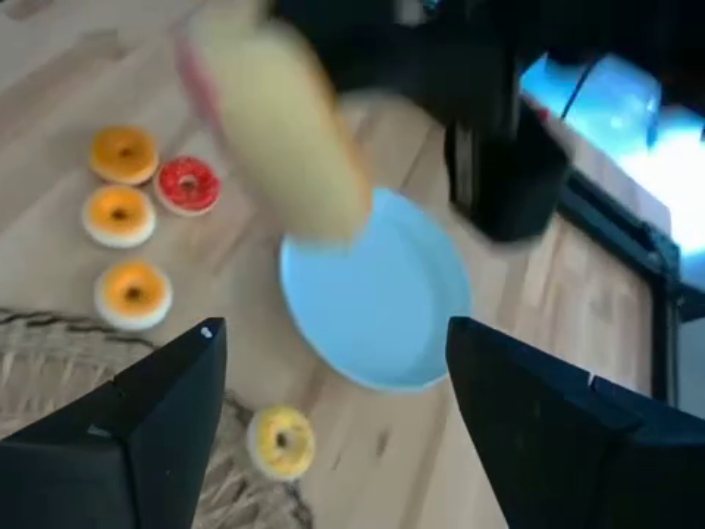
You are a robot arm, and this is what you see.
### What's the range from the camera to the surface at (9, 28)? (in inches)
13.6

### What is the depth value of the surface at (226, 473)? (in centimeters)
29.4

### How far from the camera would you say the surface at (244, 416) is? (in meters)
0.315

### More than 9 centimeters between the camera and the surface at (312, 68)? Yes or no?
yes

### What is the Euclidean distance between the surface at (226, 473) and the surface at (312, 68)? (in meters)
0.259

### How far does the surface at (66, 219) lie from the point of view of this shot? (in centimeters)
31.0

